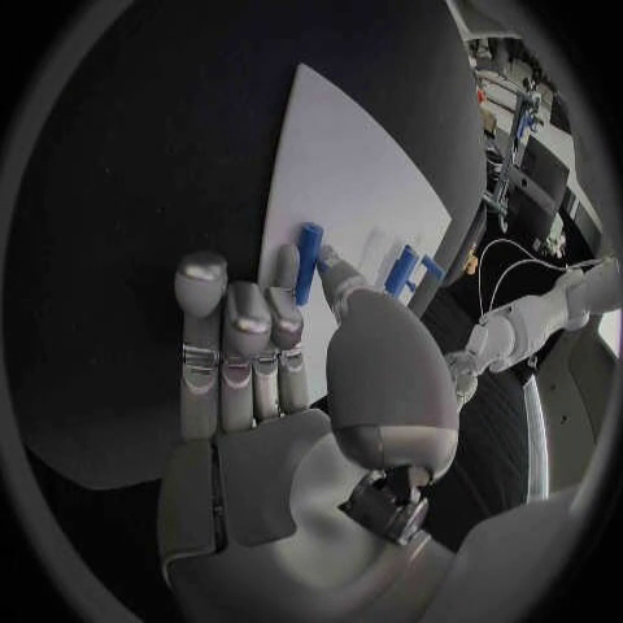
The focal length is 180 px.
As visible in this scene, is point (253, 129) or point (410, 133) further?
point (410, 133)

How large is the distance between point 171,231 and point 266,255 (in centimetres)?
6.1

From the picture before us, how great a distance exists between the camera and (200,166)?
0.067m

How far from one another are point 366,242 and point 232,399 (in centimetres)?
15.6

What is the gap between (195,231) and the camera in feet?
0.273

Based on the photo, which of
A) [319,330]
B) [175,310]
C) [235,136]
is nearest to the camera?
[235,136]

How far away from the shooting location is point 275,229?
0.348 ft

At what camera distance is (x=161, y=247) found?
2.97 inches

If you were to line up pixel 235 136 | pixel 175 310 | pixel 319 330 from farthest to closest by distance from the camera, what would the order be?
1. pixel 319 330
2. pixel 175 310
3. pixel 235 136

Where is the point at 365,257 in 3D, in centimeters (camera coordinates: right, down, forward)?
(6.1, -4.4, 17.3)

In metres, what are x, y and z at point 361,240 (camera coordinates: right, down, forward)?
(0.052, -0.053, 0.156)

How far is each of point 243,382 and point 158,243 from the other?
78 mm

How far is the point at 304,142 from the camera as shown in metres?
0.083

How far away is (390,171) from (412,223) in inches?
3.40

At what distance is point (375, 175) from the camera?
4.83 inches

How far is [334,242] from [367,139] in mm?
71

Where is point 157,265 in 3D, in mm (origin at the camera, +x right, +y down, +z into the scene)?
(-86, -21, 79)

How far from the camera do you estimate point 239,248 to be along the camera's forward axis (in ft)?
0.342

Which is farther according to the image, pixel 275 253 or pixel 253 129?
pixel 275 253

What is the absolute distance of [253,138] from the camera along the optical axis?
73mm

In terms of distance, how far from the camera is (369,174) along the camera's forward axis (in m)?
0.119

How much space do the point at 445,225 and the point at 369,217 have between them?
267mm

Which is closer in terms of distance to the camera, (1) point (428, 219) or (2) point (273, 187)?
(2) point (273, 187)
